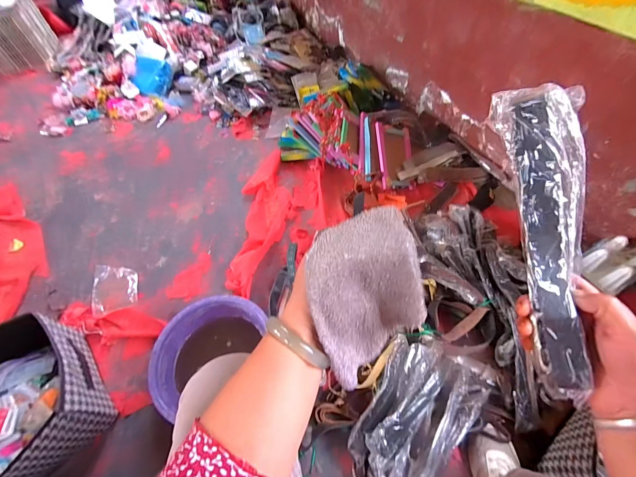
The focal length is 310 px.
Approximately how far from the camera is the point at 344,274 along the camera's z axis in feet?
0.94

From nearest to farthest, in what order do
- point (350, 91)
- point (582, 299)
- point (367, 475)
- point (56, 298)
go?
point (582, 299) < point (367, 475) < point (56, 298) < point (350, 91)

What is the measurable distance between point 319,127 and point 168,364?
87.6 centimetres

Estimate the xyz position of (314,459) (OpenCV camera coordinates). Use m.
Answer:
(-0.008, 0.491, 0.691)

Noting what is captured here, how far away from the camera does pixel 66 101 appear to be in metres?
1.55

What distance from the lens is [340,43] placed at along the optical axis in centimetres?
163.0

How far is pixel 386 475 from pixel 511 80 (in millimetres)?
1063

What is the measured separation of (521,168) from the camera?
302 mm

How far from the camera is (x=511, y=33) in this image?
2.825 ft

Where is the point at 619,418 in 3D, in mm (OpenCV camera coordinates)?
(251, 150, 260)

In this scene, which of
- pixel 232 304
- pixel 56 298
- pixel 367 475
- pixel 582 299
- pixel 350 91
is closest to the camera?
pixel 582 299

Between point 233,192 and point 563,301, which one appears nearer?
point 563,301

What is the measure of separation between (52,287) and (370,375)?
999 mm

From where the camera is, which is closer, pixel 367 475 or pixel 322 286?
pixel 322 286

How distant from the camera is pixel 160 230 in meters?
1.10

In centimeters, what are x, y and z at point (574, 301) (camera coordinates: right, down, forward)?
(23.2, 5.7, 28.3)

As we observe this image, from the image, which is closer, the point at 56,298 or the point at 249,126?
the point at 56,298

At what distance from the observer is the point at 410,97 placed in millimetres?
1343

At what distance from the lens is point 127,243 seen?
41.91 inches

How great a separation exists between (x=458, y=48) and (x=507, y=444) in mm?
1138

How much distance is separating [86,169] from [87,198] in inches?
7.48

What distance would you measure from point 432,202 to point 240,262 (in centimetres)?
65.8

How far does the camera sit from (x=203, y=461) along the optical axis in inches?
10.11
